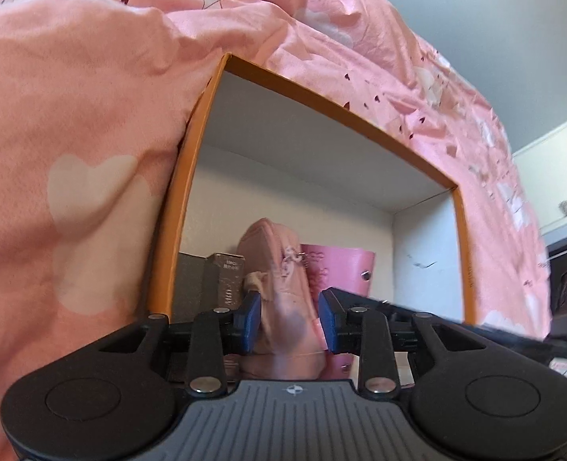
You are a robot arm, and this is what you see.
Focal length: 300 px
The nearer to the camera, of point (345, 35) and point (71, 339), is point (71, 339).
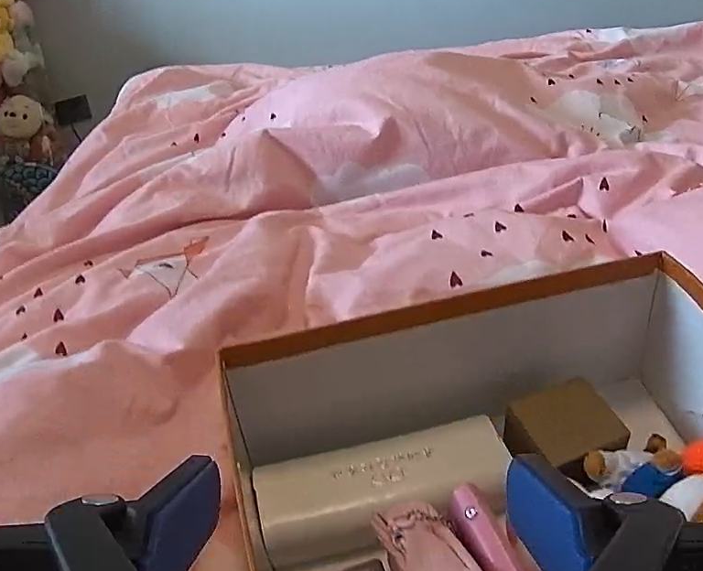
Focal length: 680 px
The nearer to the camera, of point (309, 113) and point (512, 564), is point (512, 564).
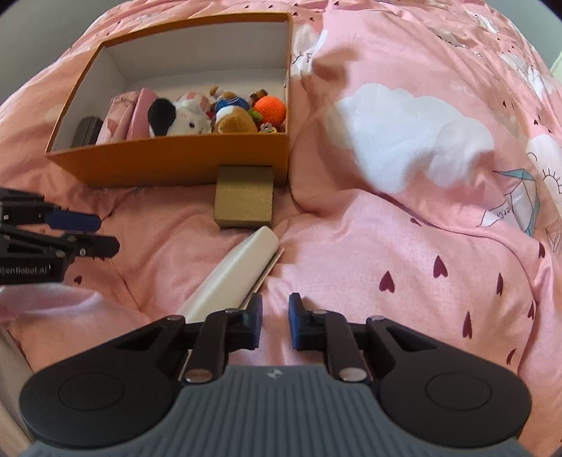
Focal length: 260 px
The nearer to the camera, of point (412, 308) and point (141, 263), is point (412, 308).
